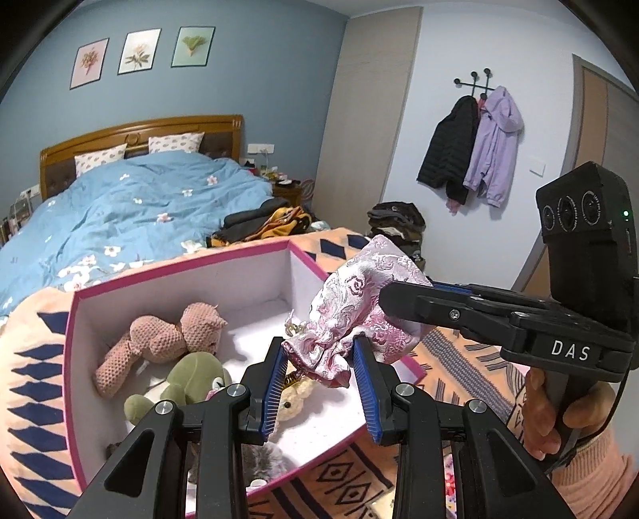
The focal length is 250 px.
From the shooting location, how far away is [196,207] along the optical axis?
3.163 feet

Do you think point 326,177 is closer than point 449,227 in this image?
No

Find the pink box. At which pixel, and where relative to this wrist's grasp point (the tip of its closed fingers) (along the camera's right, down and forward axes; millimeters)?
(180, 276), offset (-164, -42, 123)

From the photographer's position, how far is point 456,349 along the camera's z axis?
0.362 metres

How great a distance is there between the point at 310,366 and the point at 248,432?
4.8 centimetres

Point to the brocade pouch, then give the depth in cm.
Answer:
(360, 304), 13.0 cm

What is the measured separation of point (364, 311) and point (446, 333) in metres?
0.328

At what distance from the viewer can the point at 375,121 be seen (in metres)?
1.595

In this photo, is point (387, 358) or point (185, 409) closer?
point (185, 409)

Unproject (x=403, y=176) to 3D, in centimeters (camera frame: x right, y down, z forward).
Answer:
(58.7, -75.4, 157.5)

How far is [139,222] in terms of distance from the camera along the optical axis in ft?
2.323

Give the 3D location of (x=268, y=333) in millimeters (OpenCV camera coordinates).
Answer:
(-72, 70, 326)

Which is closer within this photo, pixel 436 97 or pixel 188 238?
pixel 188 238

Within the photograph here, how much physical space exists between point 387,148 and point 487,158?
82.0 centimetres

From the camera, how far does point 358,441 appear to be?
22.8cm

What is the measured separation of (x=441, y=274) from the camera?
5.018 feet

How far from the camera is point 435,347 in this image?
362mm

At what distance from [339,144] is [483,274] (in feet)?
5.273

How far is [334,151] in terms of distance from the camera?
2051 millimetres
